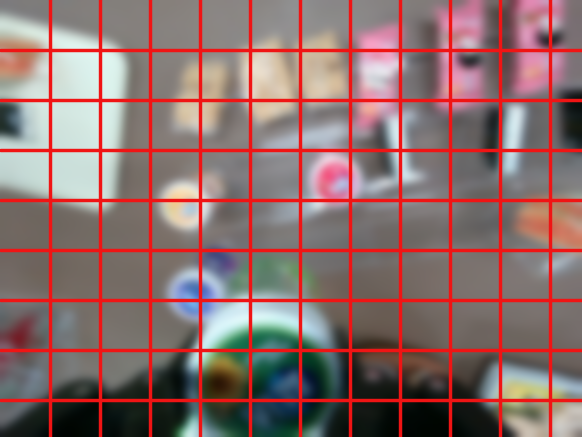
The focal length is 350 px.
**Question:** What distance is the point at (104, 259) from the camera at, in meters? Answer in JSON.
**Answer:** {"estimate_m": 0.620}

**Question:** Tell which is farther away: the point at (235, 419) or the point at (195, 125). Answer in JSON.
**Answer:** {"estimate": "point at (195, 125)"}

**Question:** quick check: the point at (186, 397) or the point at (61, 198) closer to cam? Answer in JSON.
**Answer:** {"estimate": "point at (186, 397)"}

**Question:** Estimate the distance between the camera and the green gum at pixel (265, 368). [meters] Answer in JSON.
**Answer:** {"estimate_m": 0.120}

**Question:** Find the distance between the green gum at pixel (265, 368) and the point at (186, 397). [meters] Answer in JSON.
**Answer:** {"estimate_m": 0.027}

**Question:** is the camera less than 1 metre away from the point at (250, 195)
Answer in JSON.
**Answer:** {"estimate": true}

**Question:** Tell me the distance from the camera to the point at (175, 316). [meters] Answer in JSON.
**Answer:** {"estimate_m": 0.643}

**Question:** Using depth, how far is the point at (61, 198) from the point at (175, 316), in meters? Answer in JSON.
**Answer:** {"estimate_m": 0.284}

